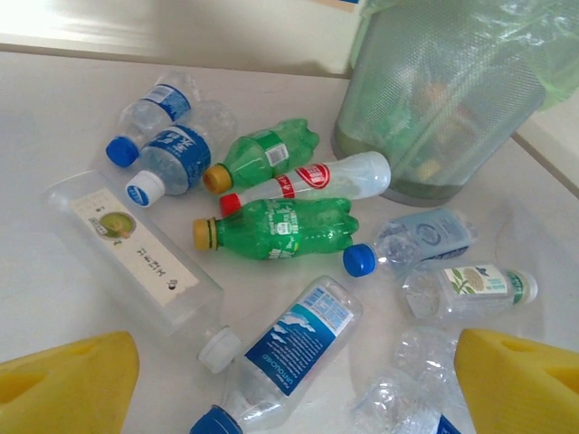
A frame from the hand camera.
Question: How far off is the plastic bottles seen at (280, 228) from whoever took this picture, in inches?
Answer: 12.9 in

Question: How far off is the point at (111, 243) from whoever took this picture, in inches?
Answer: 10.6 in

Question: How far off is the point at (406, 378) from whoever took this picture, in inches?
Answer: 10.5 in

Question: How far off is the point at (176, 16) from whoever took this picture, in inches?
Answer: 22.0 in

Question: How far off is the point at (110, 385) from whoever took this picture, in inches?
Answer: 3.2 in

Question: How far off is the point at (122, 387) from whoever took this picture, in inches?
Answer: 3.4 in

